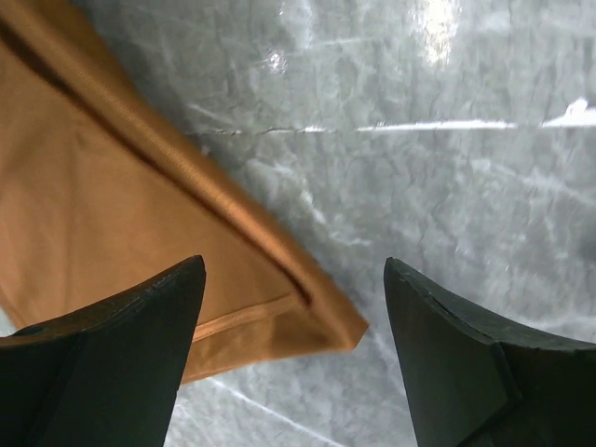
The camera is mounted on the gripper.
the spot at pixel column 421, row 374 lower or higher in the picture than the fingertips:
lower
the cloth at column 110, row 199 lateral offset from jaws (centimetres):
left: 10
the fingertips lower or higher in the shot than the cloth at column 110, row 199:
lower
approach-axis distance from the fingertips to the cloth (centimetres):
6
